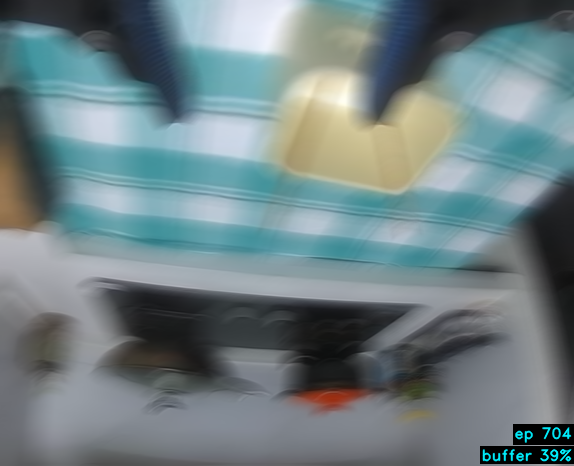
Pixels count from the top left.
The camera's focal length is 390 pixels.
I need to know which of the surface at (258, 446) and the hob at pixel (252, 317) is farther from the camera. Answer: Between the surface at (258, 446) and the hob at pixel (252, 317), the object deeper in the scene is the surface at (258, 446).
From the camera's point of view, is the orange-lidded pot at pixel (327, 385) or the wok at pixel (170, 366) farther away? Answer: From the camera's viewpoint, the farther of the wok at pixel (170, 366) and the orange-lidded pot at pixel (327, 385) is the orange-lidded pot.
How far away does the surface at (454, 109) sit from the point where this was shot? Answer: Seen from the camera, the surface at (454, 109) lies at a depth of 30.1 cm.
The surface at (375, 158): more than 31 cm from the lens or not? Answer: yes
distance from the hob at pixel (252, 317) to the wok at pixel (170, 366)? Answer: The segment joining the hob at pixel (252, 317) and the wok at pixel (170, 366) has a length of 23.2 cm.
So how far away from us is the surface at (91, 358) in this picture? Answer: As far as I can tell, the surface at (91, 358) is 107.6 cm from the camera.
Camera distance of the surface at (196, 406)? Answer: The surface at (196, 406) lies at roughly 109.1 cm from the camera.
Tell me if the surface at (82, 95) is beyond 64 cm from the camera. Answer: no
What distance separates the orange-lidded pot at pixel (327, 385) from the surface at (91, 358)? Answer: The orange-lidded pot at pixel (327, 385) and the surface at (91, 358) are 74.2 cm apart.
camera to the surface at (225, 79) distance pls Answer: The camera sees the surface at (225, 79) at a depth of 41.1 cm.
